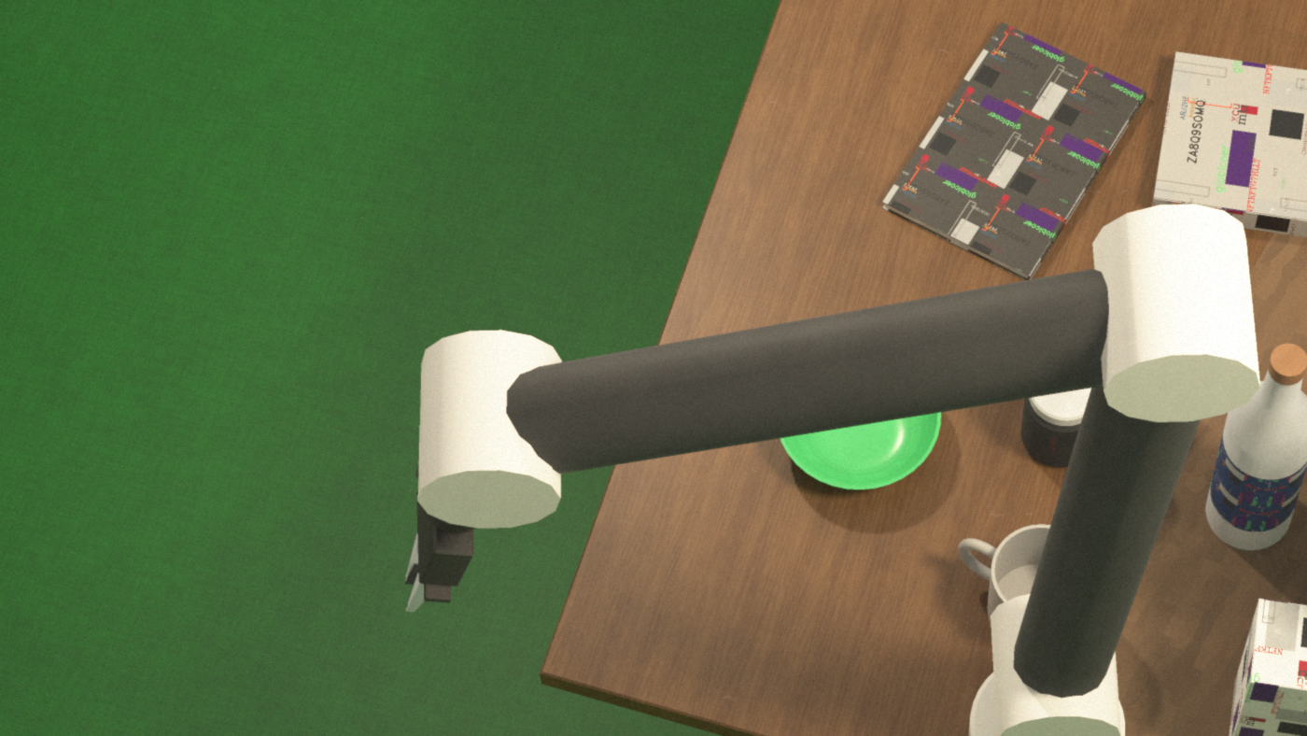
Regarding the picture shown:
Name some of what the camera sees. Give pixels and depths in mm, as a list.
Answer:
- bottle (1262, 458): 2850 mm

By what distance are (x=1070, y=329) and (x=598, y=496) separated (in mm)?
1631

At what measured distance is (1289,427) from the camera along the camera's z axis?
2.83 m

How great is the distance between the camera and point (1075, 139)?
3.20 metres

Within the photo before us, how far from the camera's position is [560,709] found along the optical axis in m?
3.70

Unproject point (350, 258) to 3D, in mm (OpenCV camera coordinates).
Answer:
(-354, -128, 3964)

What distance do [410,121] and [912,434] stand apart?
115.8 centimetres

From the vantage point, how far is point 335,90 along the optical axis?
160.16 inches

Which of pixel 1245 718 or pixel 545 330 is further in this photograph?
pixel 545 330

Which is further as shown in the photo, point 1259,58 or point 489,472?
point 1259,58

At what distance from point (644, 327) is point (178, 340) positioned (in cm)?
54.0

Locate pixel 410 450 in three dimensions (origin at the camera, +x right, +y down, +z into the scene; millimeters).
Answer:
(-276, 94, 3849)

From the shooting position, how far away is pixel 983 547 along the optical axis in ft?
9.68

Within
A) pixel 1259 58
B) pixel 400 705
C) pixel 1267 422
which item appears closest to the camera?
pixel 1267 422

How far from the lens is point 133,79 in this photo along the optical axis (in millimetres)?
4088

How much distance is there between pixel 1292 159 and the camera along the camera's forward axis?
3.16 meters

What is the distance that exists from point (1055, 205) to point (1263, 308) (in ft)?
0.70

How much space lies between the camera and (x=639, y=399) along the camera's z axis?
2.35 m
